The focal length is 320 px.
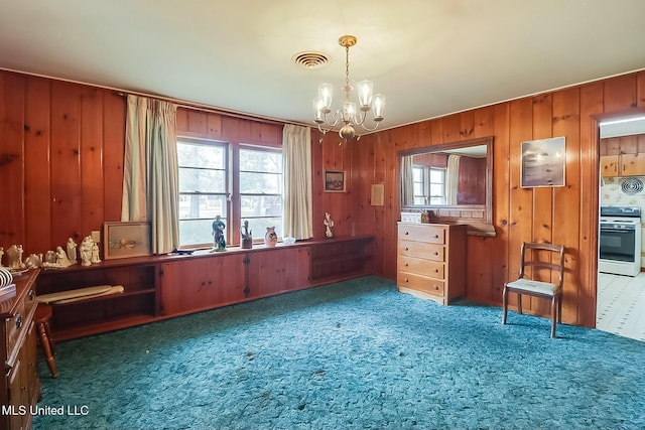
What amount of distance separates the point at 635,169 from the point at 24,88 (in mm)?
7965

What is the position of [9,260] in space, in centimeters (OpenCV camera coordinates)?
(-251, 36, 258)

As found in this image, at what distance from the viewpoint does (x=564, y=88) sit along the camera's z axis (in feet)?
10.3

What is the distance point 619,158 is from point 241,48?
6256 millimetres

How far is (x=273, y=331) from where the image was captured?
2.98 meters

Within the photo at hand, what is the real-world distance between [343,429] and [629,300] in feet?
13.8

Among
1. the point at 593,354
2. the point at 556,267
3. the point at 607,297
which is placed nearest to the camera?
the point at 593,354

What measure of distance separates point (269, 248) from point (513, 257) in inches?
111

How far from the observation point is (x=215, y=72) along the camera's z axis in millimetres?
2785

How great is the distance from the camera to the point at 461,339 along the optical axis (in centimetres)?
280

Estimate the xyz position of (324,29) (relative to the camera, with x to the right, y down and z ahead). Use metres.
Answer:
(0.01, -1.20, 2.08)

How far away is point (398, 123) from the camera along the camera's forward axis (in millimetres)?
4598

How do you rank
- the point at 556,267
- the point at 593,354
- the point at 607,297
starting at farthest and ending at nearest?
the point at 607,297 > the point at 556,267 > the point at 593,354

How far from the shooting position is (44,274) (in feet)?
8.99

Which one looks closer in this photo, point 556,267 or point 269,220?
point 556,267

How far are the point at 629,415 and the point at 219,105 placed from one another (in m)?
4.28

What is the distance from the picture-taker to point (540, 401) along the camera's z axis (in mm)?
1957

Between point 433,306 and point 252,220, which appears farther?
point 252,220

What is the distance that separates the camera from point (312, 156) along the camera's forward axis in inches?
190

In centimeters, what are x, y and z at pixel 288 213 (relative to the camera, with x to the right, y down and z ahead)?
(-47, -1, 445)

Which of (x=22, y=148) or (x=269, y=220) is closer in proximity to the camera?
(x=22, y=148)

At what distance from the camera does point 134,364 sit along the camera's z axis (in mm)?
2393

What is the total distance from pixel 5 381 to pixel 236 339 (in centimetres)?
164
